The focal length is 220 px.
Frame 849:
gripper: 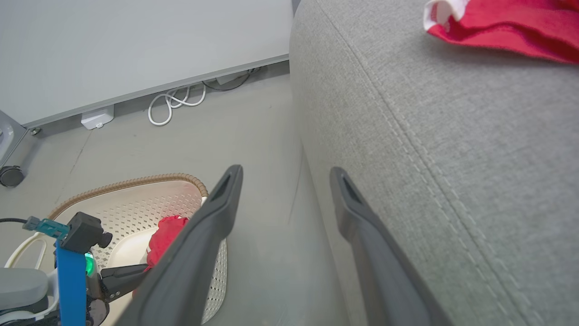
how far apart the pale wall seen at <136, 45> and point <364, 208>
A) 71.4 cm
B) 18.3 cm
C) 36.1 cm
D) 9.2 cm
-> A
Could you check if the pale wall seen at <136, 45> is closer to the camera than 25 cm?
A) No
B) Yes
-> A
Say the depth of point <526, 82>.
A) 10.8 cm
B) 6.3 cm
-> A
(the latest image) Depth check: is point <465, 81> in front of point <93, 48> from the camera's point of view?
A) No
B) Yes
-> B
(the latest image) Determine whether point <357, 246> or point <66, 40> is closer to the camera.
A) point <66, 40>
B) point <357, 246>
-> B
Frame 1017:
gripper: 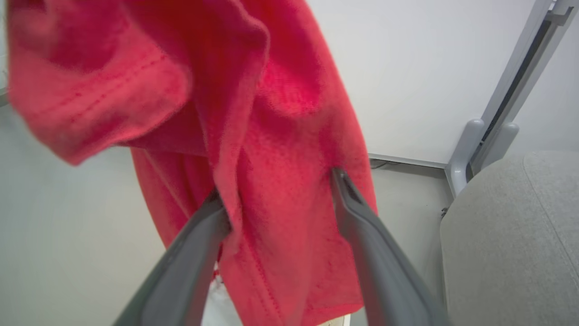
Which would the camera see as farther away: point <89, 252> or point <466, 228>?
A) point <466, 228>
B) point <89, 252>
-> B
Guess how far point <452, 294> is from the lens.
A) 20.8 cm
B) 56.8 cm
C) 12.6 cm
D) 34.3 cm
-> D
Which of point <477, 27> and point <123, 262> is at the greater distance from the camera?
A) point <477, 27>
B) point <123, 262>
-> B
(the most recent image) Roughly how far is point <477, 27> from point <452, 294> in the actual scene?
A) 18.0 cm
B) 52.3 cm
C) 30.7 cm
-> B
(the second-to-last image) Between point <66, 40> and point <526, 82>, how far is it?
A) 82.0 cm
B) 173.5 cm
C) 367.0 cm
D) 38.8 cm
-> A
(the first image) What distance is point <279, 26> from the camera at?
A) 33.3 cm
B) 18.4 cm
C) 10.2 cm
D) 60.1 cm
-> D
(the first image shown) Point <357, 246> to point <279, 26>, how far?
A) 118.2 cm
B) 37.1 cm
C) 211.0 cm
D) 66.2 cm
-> D
